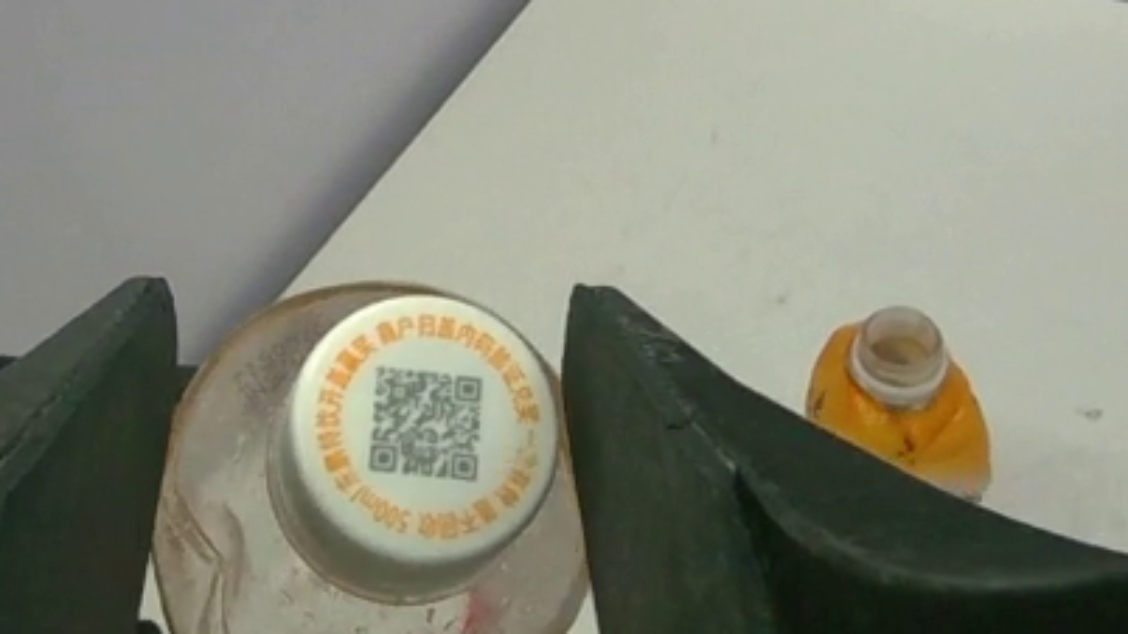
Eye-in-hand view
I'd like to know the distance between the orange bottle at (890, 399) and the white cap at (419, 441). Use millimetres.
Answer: Roughly 336 mm.
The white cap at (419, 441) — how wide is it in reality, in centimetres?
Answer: Approximately 2.9 cm.
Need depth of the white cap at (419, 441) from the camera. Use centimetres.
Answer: The depth is 13.2 cm.
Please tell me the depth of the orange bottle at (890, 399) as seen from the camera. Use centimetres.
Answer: Approximately 41.8 cm.
